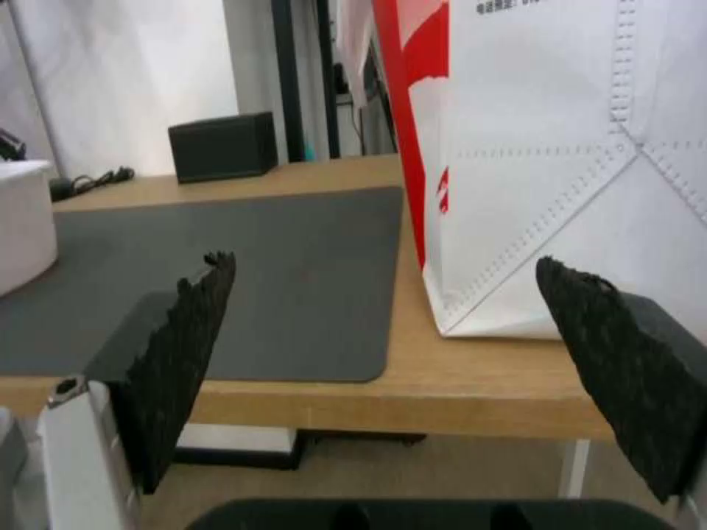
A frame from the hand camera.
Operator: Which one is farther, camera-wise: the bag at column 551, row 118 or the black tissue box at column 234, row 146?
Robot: The black tissue box
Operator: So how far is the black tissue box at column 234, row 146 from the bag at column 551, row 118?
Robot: 69.9 cm
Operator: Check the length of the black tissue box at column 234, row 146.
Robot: 22.5 cm
